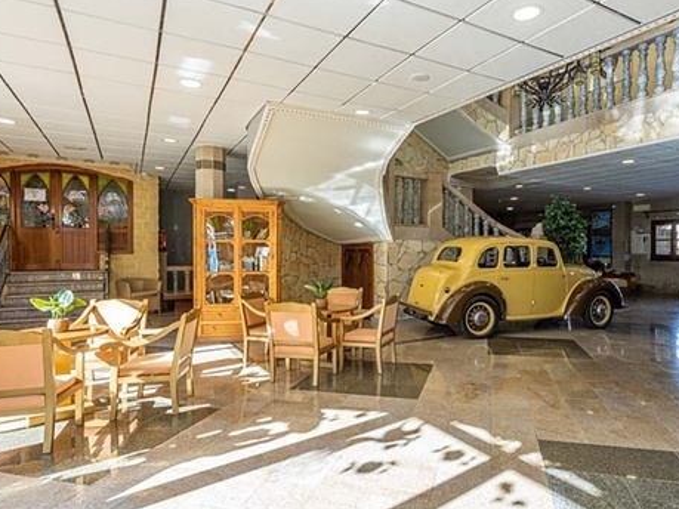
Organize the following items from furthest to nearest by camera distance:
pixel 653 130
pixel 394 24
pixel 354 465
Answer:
1. pixel 653 130
2. pixel 394 24
3. pixel 354 465

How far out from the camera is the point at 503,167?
28.0 ft

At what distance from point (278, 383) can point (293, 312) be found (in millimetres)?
707

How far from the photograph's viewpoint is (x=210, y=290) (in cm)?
705

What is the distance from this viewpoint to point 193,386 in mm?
4279

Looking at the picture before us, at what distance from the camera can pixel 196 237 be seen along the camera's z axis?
22.7ft

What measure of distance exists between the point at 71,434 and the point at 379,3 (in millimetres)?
3648

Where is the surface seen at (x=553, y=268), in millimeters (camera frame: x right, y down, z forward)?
(3428, 224, 6971)

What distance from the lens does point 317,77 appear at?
4.51 meters

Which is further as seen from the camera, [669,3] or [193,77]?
[193,77]

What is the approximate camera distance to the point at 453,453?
9.22 feet

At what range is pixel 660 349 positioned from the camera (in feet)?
18.3

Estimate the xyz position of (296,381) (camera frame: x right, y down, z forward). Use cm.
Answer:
(-42, 127, 455)

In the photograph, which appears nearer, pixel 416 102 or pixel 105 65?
pixel 105 65

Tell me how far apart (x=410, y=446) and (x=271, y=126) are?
416 centimetres

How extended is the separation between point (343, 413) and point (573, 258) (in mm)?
6179

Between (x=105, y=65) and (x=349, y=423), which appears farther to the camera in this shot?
(x=105, y=65)

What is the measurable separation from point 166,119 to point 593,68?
6.46 metres

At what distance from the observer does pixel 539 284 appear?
6.86 metres

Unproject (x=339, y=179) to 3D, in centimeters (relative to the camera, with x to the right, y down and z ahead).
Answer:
(2, -114, 694)

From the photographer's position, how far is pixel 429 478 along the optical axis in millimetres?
2505

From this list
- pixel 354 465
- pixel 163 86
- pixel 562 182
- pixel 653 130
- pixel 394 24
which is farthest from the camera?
pixel 562 182

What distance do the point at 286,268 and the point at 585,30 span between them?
6.95 metres
